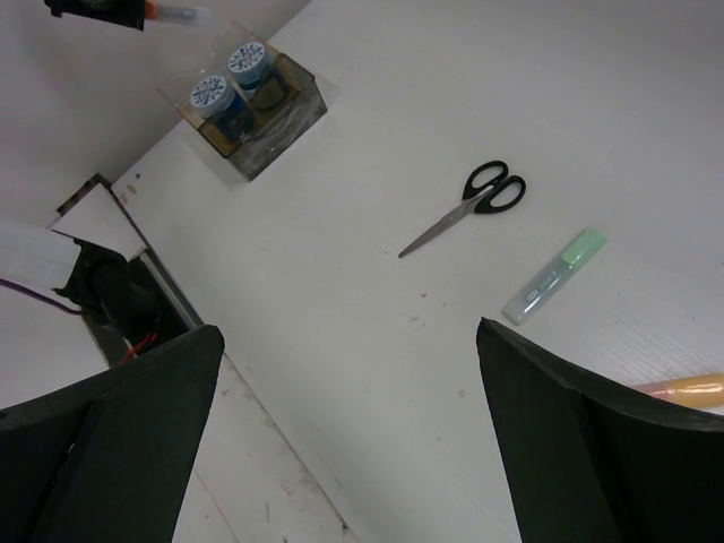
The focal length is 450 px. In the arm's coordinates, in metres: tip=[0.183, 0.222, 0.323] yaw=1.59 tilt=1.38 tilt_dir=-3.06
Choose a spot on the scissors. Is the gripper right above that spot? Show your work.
Scissors: at (479, 198)
Where the gripper would land: (463, 445)
Gap right in the picture ≈ 0.048 m
Gap up in the picture ≈ 0.253 m
Picture right, in the arm's axes = (cos(yaw), sin(yaw)) = (cos(1.59), sin(1.59)) = (-0.019, 1.000)
Picture up, in the arm's axes = (-sin(yaw), cos(yaw)) = (-1.000, -0.019)
Move = gap right × picture right + gap up × picture up = 0.048 × (-0.019, 1.000) + 0.253 × (-1.000, -0.019) = (-0.254, 0.043) m
New position = tip + move = (0.183, 0.222) + (-0.254, 0.043) = (-0.071, 0.265) m
Length of the move = √((-0.254)² + 0.043²) = 0.258 m
Lined up (within 0.02 m)? 0.258 ≥ 0.02, so no
